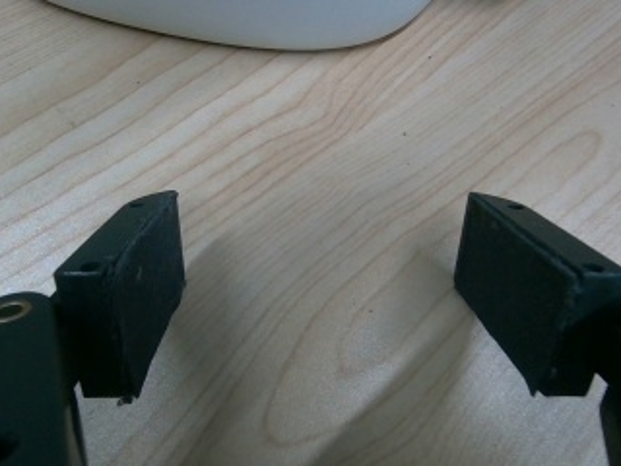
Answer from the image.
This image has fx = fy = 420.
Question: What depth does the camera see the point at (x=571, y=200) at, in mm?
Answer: 121 millimetres.

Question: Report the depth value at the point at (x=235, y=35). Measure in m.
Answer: 0.134 metres.

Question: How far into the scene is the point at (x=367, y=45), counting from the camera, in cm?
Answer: 14.3 centimetres.

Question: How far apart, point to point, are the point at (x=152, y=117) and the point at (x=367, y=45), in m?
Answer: 0.075 metres.

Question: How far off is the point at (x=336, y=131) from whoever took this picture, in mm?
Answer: 128 millimetres.

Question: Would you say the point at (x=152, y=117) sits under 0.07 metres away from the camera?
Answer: Nope.

